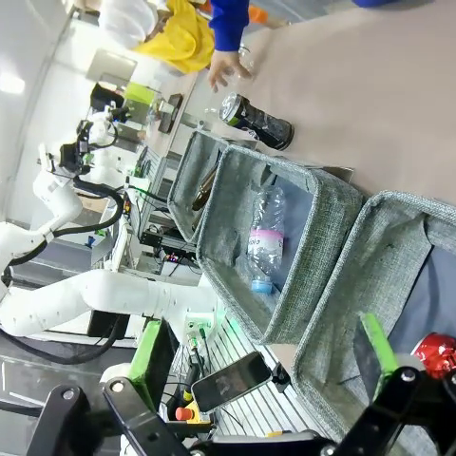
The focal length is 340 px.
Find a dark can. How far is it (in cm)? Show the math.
Location: (275, 132)
Opposite edges: (222, 103), (290, 140)
Size in pixels = √((290 - 222)² + (140 - 103)²) = 77 px
Real size ≈ 14.2 cm
Depth = focal length × real size / size in pixels = 340 × 14.2 / 77 = 62.7 cm
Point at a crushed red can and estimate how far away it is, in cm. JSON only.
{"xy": [441, 353], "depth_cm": 24.4}
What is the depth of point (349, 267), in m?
0.33
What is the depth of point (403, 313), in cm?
33.0
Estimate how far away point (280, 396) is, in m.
0.68
